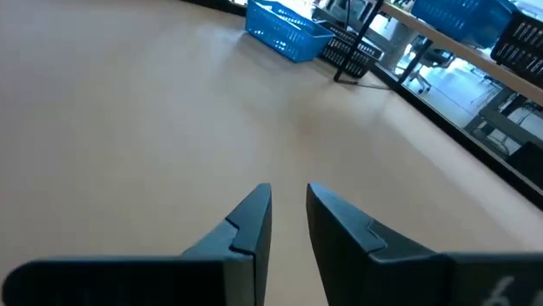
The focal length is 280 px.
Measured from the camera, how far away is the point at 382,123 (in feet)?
1.514

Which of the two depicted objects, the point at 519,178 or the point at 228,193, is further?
the point at 519,178

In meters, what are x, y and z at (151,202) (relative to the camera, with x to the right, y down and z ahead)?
(-0.082, 0.034, 0.191)

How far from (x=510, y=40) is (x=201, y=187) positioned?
38.0 centimetres

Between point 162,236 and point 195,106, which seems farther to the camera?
point 195,106

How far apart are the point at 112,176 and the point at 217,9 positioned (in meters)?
0.485

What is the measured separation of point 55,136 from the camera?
7.85 inches

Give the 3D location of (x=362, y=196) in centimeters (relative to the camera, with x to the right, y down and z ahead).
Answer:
(9.4, 4.5, 29.2)

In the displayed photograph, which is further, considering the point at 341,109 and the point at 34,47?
the point at 341,109

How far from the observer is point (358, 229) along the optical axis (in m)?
0.070

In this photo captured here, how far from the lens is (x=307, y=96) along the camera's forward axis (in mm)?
423

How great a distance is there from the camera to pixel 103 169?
0.195 m

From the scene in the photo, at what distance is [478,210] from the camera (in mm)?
367

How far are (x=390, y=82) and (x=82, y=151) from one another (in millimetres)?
615

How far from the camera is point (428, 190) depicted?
35.7 cm

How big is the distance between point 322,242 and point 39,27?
0.363 metres

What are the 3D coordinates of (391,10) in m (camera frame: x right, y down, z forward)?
(0.185, -0.219, 0.434)

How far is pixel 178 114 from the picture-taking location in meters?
0.273

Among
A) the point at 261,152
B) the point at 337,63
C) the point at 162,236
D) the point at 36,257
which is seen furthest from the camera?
the point at 337,63

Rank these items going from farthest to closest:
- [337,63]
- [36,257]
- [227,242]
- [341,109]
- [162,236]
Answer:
[337,63]
[341,109]
[162,236]
[36,257]
[227,242]

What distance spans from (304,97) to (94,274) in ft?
1.310

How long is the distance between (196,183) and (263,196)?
0.140 meters

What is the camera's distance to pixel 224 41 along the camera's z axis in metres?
0.458
